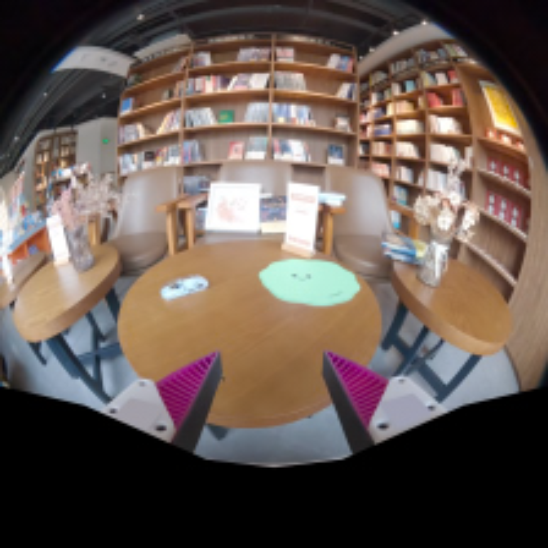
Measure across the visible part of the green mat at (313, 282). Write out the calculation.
True size ≈ 25.0 cm
Endpoints: (262, 282), (358, 282)
Apparent size = 358 − 262 = 96 px
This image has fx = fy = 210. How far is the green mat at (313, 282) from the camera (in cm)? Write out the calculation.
Distance from the camera = focal length × true size / apparent size = 210 × 25.0 / 96 = 54.7 cm
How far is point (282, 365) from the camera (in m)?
0.310
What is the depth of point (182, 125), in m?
1.578
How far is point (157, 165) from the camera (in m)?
1.876
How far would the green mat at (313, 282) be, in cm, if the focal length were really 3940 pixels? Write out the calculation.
Distance from the camera = focal length × true size / apparent size = 3940 × 25.0 / 96 = 1026.0 cm
